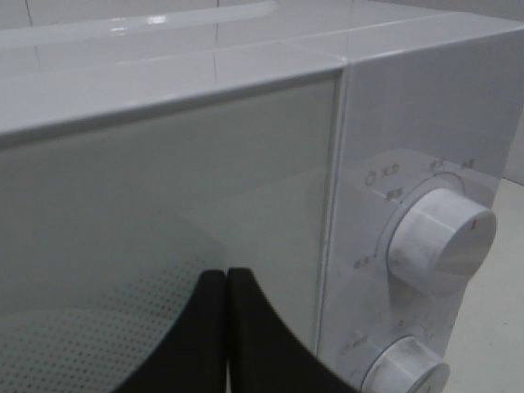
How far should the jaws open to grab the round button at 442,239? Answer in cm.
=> 3.2
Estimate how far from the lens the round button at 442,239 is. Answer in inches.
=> 5.6
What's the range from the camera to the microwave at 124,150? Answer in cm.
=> 9.4
